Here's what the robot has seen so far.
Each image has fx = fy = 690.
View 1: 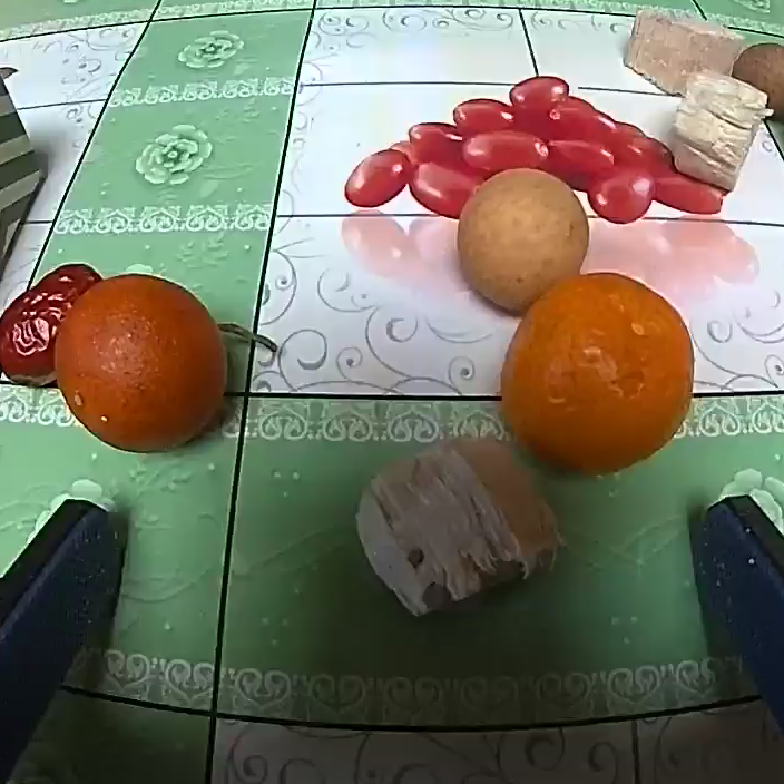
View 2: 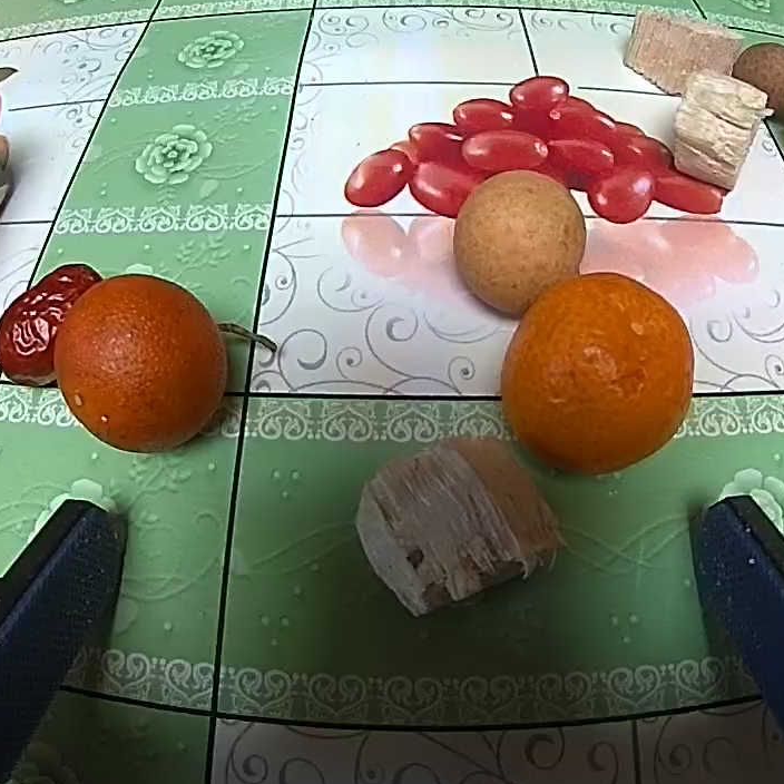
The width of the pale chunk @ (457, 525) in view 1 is 2.7 cm.
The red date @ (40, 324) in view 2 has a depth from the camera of 12.1 cm.
